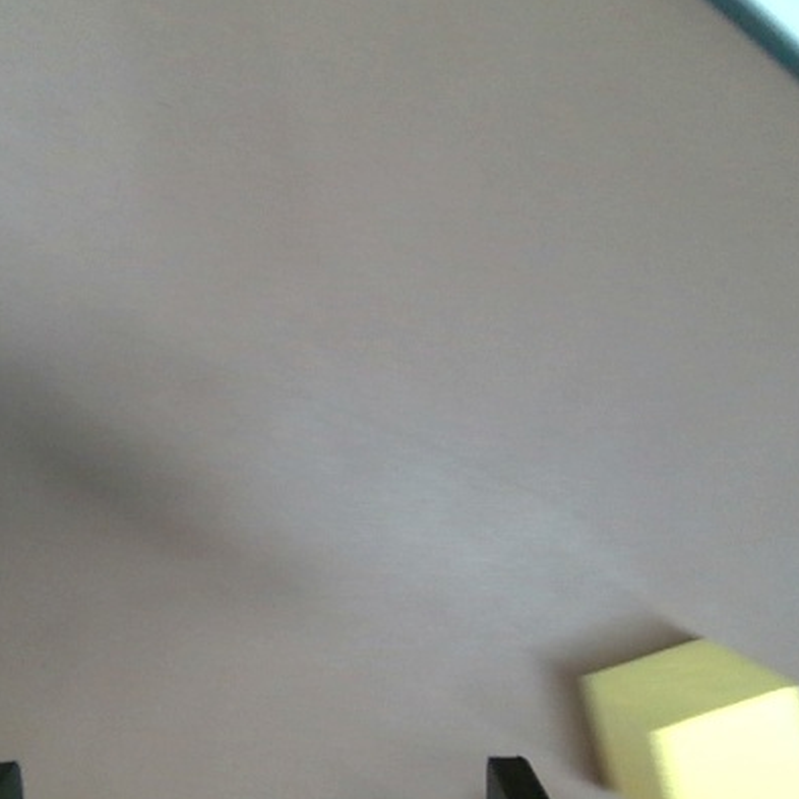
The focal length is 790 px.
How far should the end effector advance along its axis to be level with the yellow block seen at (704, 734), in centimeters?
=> 13.3
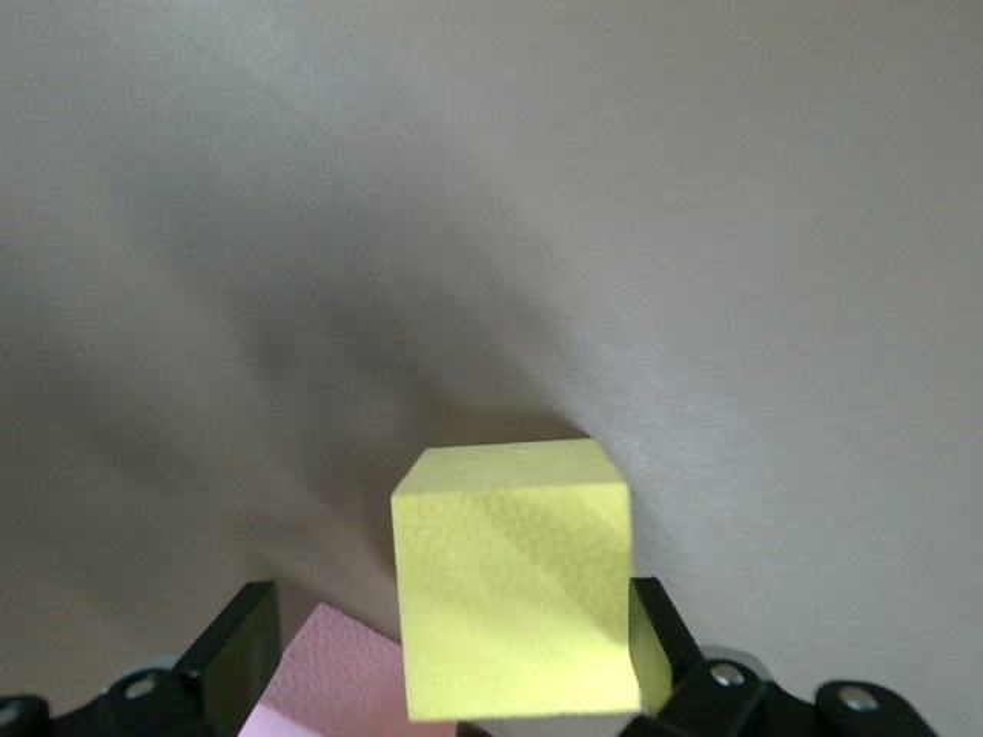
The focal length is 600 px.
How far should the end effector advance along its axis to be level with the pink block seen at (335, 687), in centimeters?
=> 2.2
